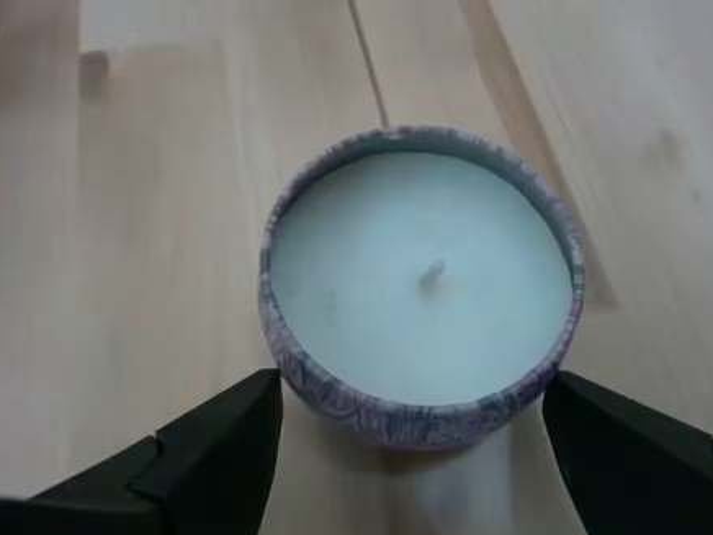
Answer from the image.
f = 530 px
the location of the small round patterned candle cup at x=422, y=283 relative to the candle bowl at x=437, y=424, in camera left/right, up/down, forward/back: 0 cm left, 2 cm up and 1 cm forward
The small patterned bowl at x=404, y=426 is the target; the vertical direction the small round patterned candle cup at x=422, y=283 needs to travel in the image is down.
